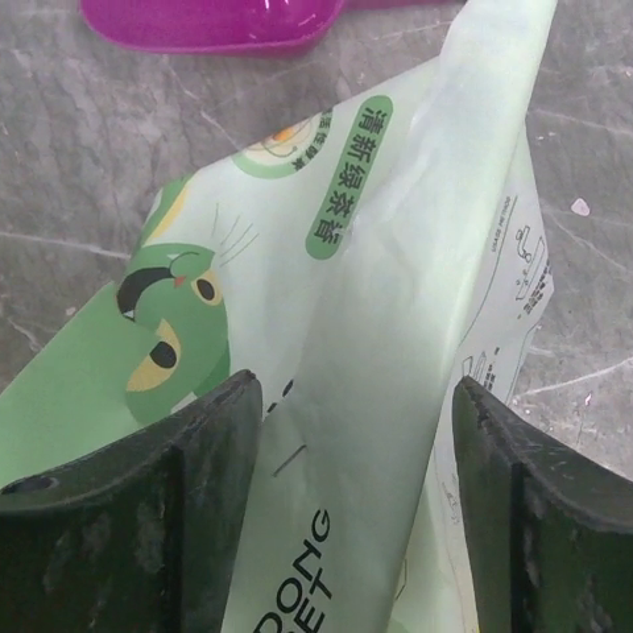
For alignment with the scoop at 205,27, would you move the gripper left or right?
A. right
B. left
B
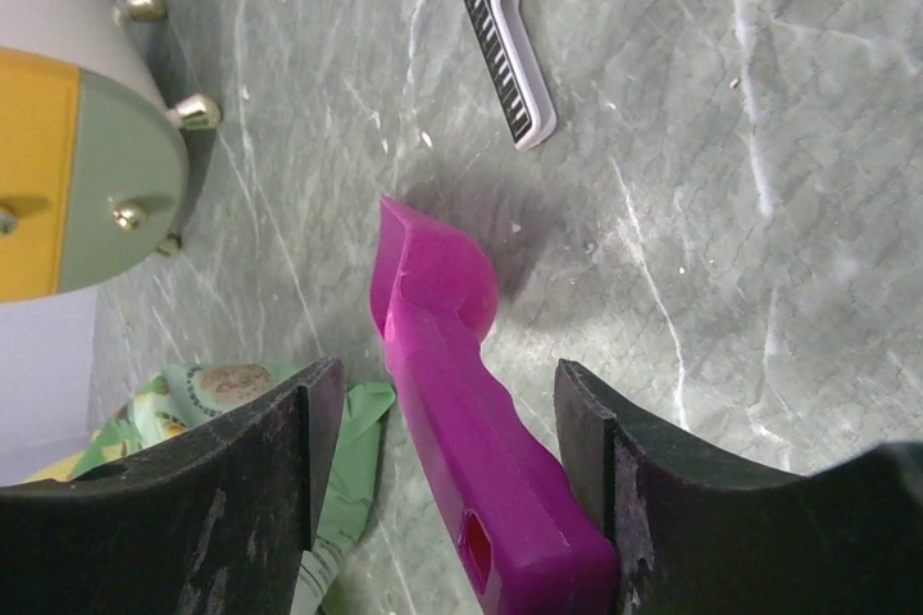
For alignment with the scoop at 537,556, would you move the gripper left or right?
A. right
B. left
A
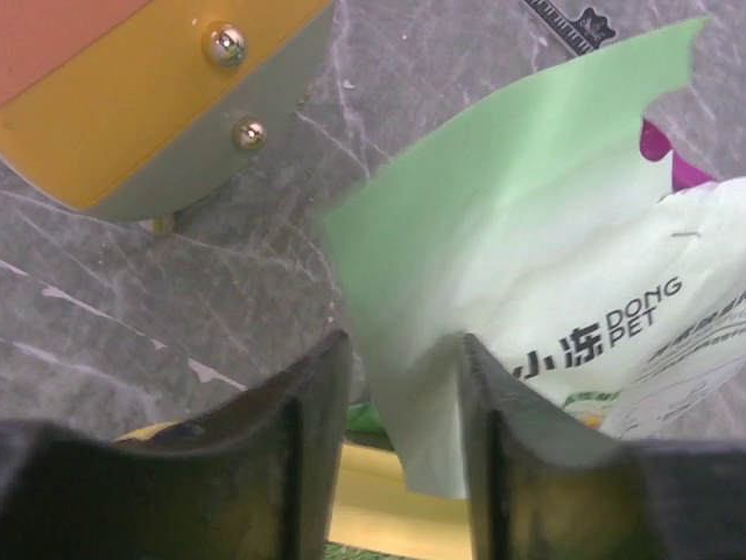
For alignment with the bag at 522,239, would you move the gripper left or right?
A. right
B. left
A
